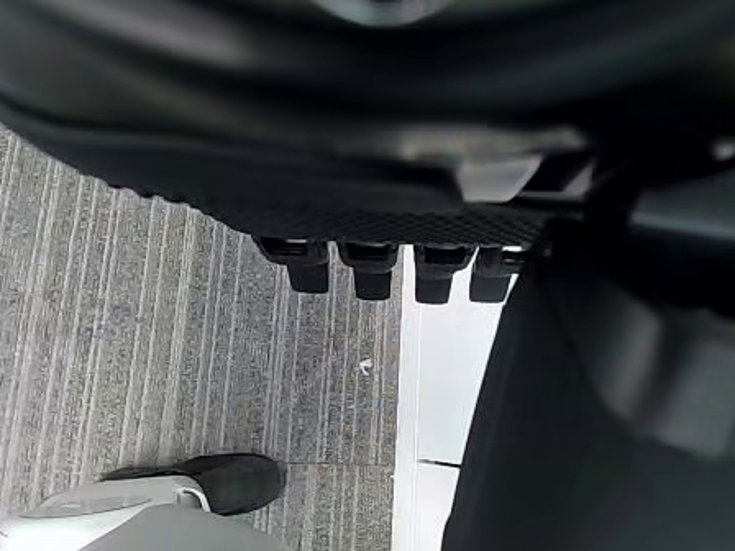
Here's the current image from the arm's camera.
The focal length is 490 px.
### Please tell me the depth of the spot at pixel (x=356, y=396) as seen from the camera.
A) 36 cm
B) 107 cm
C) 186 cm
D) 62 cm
D) 62 cm

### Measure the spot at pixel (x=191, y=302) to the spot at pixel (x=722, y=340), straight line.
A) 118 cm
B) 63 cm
B) 63 cm

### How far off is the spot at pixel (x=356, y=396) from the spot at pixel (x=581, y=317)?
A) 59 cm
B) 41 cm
A) 59 cm

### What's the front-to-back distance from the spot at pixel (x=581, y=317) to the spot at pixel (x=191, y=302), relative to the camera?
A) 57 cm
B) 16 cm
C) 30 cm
A) 57 cm

